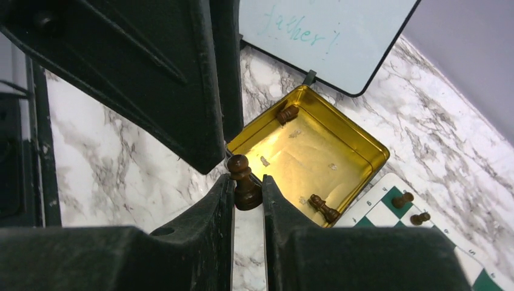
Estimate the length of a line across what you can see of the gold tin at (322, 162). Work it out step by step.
Actual size ≈ 18.3 cm
Edge pixels: (261, 114), (359, 192)
Apparent size = √((359 - 261)² + (192 - 114)²) = 125 px
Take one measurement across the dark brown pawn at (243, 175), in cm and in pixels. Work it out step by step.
Actual size ≈ 2.8 cm
Edge pixels: (239, 154), (251, 209)
Apparent size = √((251 - 239)² + (209 - 154)²) = 56 px
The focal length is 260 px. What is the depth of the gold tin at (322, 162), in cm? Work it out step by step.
Distance from the camera = focal length × actual size / apparent size = 260 × 18.3 / 125 = 38.1 cm
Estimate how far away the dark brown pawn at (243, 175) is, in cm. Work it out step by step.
Distance from the camera = focal length × actual size / apparent size = 260 × 2.8 / 56 = 13.0 cm
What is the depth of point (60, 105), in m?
0.404
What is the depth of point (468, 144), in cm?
46.2
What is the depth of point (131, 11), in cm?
8.6
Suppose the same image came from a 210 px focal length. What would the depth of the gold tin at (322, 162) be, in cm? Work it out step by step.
Distance from the camera = focal length × actual size / apparent size = 210 × 18.3 / 125 = 30.7 cm
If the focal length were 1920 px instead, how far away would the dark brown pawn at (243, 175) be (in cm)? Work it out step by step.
Distance from the camera = focal length × actual size / apparent size = 1920 × 2.8 / 56 = 96.0 cm
